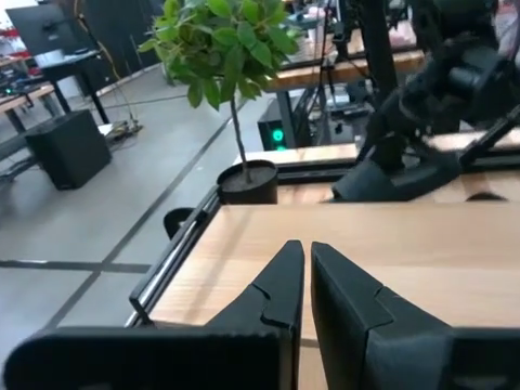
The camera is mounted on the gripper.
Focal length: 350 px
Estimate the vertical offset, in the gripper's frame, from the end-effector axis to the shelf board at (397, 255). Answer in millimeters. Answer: Down by 120 mm.
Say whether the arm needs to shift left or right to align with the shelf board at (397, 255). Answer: Right.
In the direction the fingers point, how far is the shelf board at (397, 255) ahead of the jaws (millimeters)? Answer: ~218 mm.
